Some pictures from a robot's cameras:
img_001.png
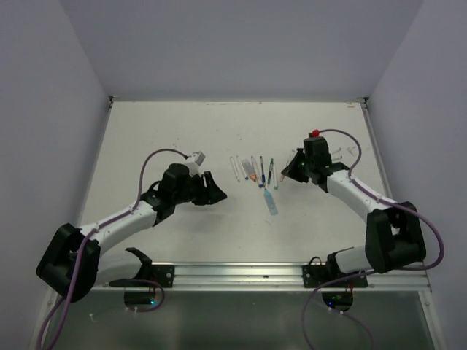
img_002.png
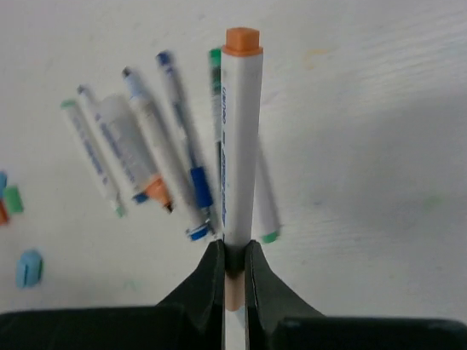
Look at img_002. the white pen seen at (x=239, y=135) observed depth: 11.0 cm
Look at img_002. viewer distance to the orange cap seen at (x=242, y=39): 9.5 cm
